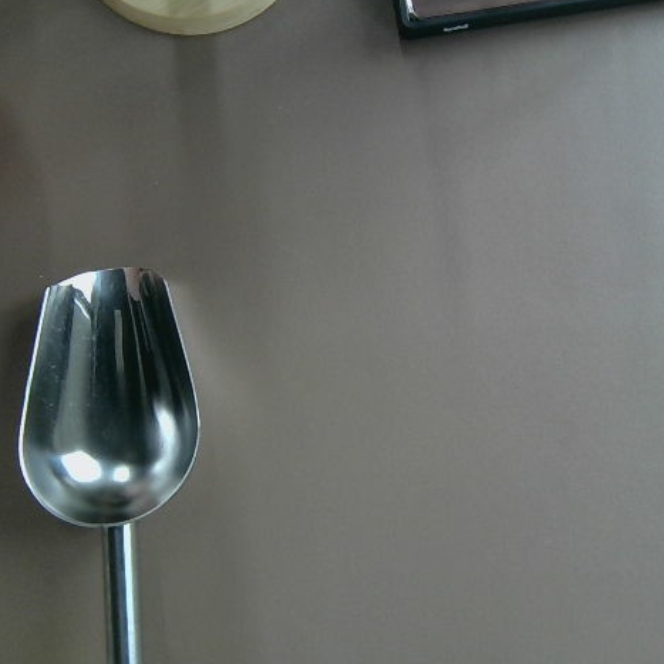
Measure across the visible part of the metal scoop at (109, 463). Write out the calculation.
Real size ~ 9.0 cm
Edges: (18, 449), (186, 475)
Size in pixels = sqrt((186 - 18)**2 + (475 - 449)**2) = 170 px
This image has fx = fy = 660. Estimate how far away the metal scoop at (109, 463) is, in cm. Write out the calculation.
Depth = focal length * real size / size in pixels = 660 * 9.0 / 170 = 34.9 cm
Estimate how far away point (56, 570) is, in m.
0.39
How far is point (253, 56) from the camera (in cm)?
40.3
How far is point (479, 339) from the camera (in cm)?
40.5
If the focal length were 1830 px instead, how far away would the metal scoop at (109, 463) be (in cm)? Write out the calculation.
Depth = focal length * real size / size in pixels = 1830 * 9.0 / 170 = 96.9 cm
